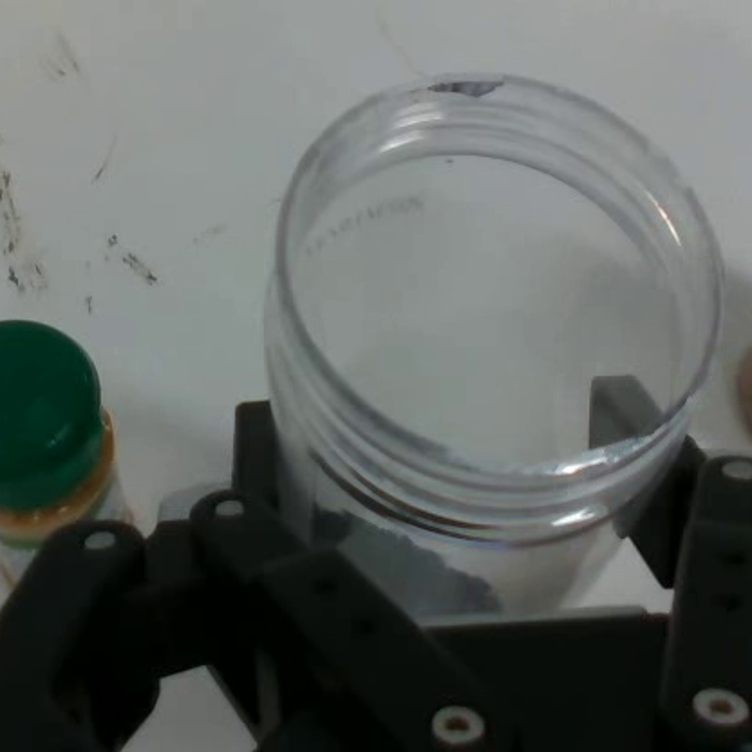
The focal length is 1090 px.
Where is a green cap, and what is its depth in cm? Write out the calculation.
Position in the image: (8, 404)
Endpoints: (11, 320), (11, 508)
Apparent size = 508 − 320 = 188 px
Real size ≈ 3.9 cm
Distance from the camera = focal length × real size ÷ apparent size = 1090 × 3.9 ÷ 188 = 22.6 cm
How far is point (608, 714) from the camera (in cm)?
10.3
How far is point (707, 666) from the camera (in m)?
0.102
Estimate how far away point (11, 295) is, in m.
0.353
